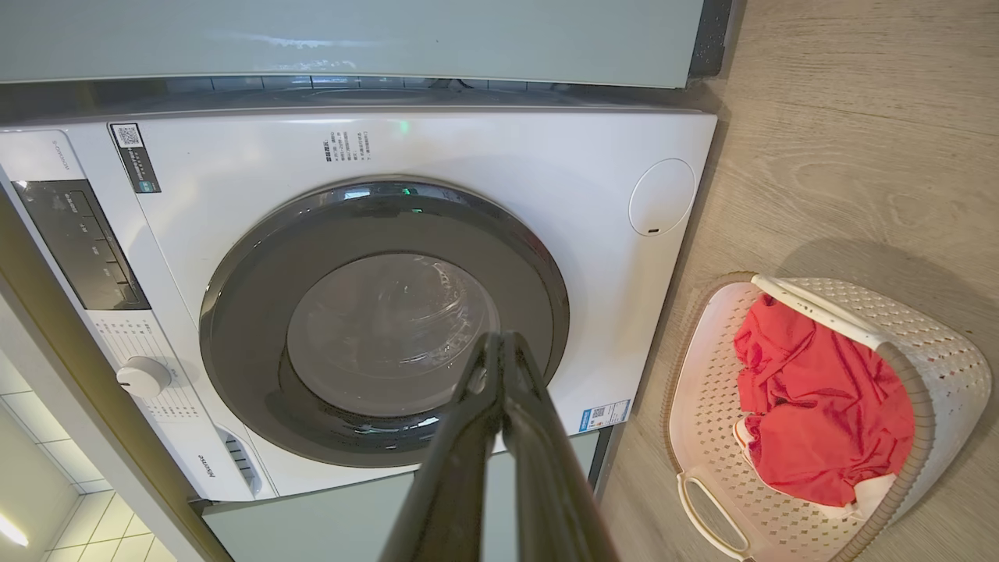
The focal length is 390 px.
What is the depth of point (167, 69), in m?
0.361
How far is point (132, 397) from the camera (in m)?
0.508
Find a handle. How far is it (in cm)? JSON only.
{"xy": [809, 303], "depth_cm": 32.0}
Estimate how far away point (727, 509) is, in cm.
44.4
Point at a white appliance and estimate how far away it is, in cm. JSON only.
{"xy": [293, 236], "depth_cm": 41.7}
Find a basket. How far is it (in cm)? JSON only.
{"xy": [900, 329], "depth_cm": 30.8}
